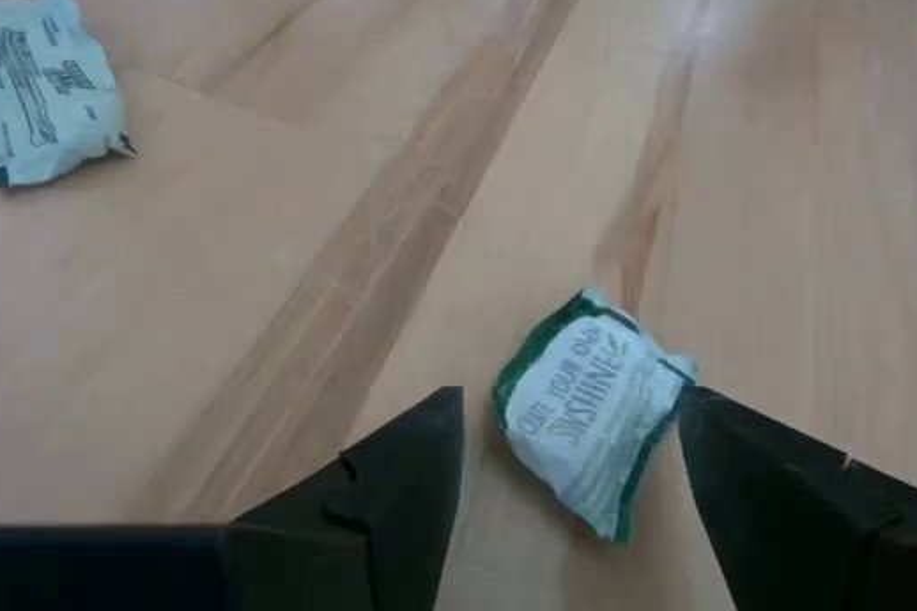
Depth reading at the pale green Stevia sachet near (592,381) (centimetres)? About 11.7 cm
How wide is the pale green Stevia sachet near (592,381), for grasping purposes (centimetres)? About 3.3 cm
